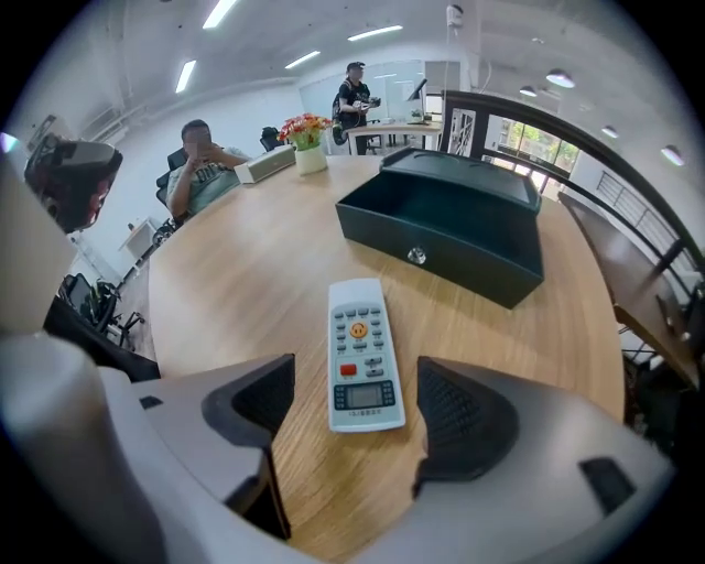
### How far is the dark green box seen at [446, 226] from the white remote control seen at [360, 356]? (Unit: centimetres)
22.7 centimetres

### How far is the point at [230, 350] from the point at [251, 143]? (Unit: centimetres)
630.0 centimetres

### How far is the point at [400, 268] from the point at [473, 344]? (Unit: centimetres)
11.3 centimetres

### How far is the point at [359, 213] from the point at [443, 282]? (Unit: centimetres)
12.4 centimetres

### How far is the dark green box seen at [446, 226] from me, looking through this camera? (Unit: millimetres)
232 millimetres

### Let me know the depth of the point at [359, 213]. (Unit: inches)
7.3 inches

